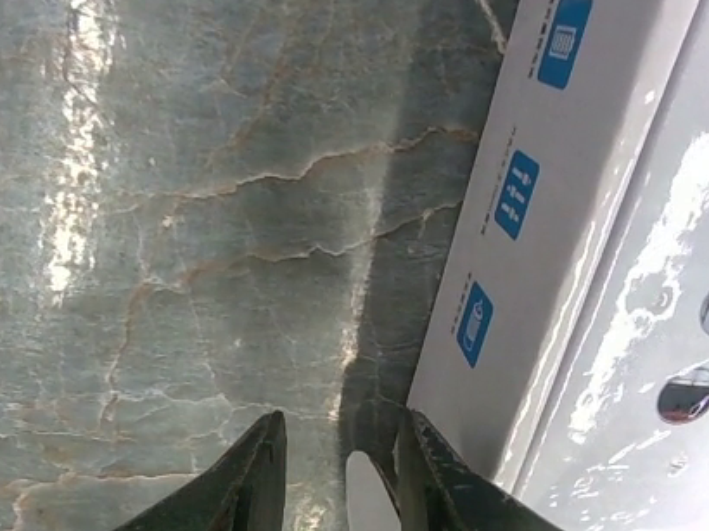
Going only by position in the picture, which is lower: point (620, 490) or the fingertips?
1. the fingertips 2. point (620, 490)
2
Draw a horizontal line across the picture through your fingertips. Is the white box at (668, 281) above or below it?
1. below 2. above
2
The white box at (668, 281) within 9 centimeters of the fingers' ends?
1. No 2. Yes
2
